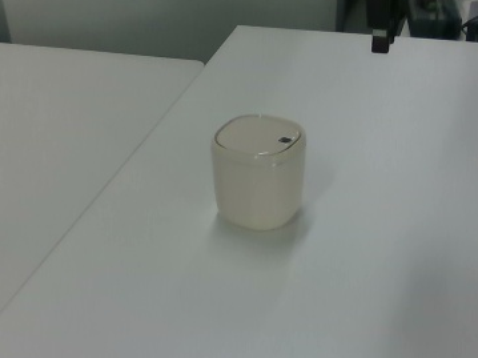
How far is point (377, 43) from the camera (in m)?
1.01
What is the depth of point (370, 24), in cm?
98.0
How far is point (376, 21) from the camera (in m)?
0.98
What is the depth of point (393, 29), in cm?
103.8
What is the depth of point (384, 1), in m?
0.94
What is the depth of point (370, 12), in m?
0.96
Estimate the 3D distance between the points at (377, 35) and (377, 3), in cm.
6.4
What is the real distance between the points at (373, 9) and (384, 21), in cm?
2.2
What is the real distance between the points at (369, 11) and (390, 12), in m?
0.04
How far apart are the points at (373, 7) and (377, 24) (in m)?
0.03
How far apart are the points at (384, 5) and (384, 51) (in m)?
0.08
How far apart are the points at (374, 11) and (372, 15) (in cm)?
0.8
